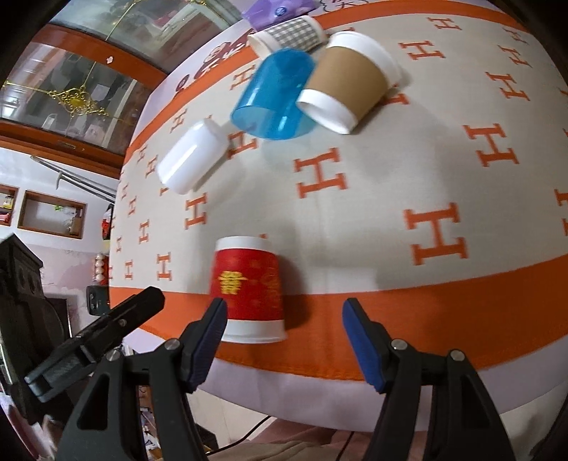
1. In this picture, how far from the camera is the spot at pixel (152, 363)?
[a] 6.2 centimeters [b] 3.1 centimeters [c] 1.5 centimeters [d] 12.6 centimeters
a
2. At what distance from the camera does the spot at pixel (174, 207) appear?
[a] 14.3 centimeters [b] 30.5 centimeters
b
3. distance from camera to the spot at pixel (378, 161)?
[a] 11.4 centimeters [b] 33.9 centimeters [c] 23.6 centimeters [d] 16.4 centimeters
d
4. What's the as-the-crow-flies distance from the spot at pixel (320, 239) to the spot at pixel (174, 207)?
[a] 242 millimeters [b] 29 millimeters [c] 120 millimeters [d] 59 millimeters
a
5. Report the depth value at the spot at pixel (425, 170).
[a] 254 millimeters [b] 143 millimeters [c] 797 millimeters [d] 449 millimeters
b
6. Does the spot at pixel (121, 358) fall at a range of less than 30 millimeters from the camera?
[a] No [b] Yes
a
